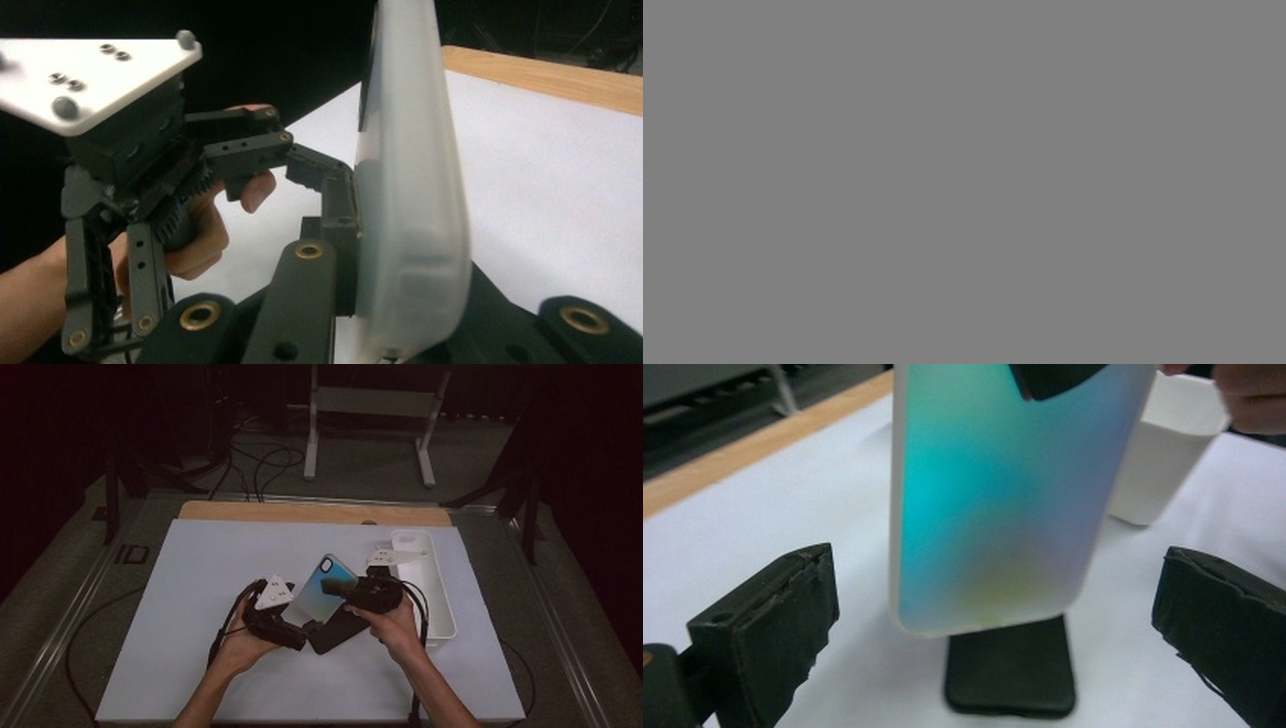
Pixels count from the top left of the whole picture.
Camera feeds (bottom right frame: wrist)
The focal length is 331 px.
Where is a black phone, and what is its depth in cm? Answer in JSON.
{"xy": [1010, 675], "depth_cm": 19.5}
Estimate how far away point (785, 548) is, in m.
0.274
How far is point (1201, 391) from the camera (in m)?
0.275
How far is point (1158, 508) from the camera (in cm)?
27.2
